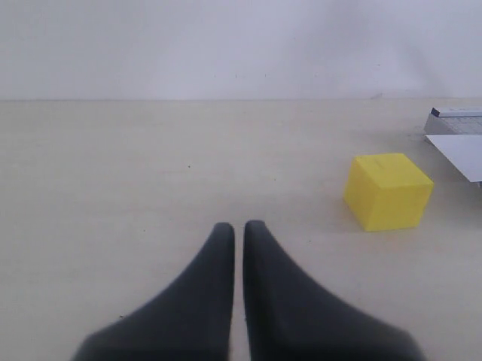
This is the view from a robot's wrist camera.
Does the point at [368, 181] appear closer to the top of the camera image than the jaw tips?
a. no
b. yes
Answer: b
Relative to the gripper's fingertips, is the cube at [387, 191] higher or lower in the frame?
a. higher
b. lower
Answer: a
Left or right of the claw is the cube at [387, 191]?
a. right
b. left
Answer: a
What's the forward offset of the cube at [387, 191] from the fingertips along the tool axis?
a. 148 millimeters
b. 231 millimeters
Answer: b
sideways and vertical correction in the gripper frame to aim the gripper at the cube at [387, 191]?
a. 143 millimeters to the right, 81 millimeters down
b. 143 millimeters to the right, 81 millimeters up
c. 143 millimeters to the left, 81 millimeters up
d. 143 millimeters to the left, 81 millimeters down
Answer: a
